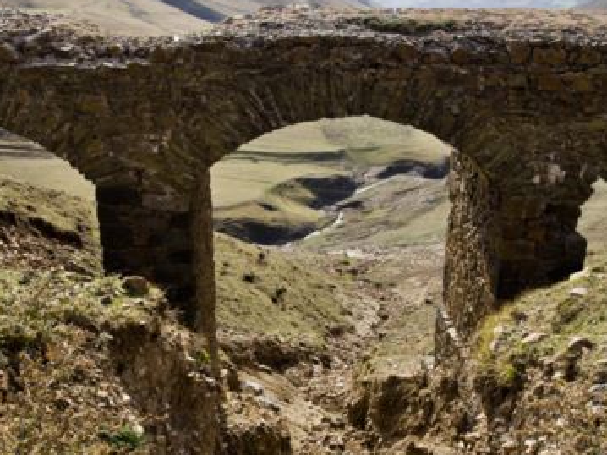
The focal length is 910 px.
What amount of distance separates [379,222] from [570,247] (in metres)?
24.6

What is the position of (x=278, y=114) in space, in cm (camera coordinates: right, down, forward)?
(-26, -118, 957)

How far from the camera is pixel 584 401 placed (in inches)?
230

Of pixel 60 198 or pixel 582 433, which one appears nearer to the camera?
pixel 582 433

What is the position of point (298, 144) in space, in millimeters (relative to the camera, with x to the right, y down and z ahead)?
(-269, -4543, 50513)

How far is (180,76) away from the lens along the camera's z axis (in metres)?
9.61

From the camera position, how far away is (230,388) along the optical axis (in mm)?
10928

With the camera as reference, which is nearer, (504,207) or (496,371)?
(496,371)

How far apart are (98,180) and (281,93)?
2187 mm

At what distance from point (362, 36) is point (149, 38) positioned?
7.64ft

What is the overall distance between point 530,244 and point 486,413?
3055mm

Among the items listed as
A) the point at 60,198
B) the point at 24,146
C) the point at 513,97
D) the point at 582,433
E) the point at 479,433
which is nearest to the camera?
the point at 582,433

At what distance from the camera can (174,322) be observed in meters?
8.56

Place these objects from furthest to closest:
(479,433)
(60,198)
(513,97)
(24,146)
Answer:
(24,146)
(60,198)
(513,97)
(479,433)

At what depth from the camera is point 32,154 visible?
133 feet

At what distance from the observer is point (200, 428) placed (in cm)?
773

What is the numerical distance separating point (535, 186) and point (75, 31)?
5.18 metres

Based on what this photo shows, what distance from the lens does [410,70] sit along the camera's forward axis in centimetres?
942

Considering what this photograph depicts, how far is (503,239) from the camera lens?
31.9 feet

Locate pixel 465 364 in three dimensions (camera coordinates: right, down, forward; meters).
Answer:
(1.69, 1.43, 9.46)

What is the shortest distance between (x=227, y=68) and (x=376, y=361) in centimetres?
514

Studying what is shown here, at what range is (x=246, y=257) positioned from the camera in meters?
18.8

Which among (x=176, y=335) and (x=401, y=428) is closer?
(x=176, y=335)
